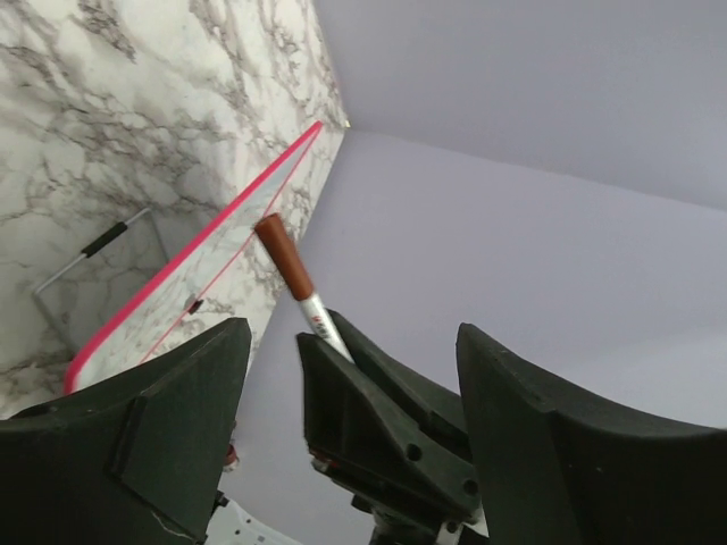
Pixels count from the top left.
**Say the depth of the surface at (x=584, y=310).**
Close to 34.1 inches.

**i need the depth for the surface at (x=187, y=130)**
21.0 inches.

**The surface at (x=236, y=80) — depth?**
About 23.4 inches.

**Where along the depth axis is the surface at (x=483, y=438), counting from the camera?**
About 4.4 inches.

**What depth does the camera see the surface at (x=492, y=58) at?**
Roughly 28.5 inches.

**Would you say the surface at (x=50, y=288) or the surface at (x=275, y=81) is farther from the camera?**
The surface at (x=275, y=81) is deeper.

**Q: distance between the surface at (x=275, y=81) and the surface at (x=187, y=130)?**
approx 8.3 inches

